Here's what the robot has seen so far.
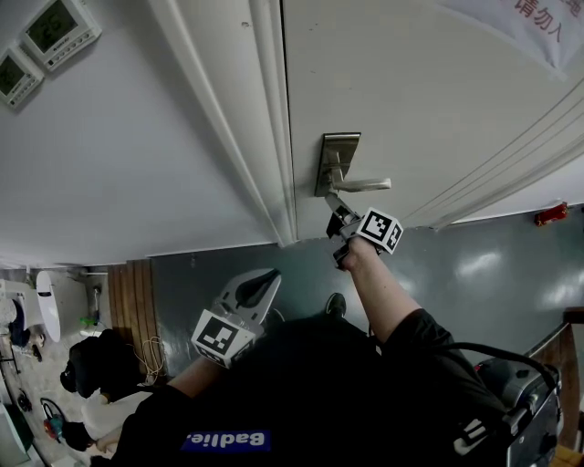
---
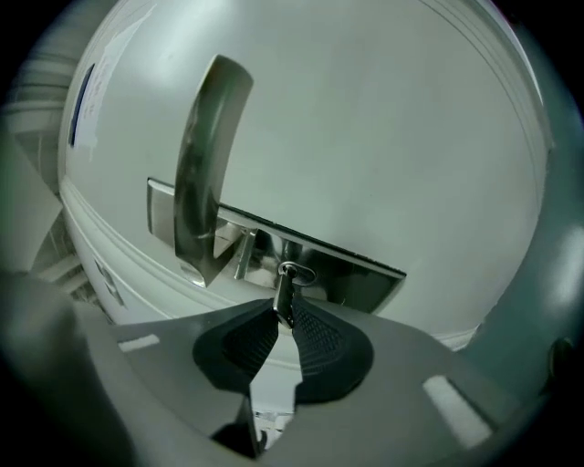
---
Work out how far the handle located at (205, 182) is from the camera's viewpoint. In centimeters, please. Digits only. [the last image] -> 6.2
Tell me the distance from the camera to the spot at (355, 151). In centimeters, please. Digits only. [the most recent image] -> 10.0
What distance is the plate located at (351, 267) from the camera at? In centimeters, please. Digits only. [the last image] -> 12.9
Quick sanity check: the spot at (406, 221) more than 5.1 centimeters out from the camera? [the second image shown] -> yes
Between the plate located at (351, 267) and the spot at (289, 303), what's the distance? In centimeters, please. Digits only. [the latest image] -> 7.0
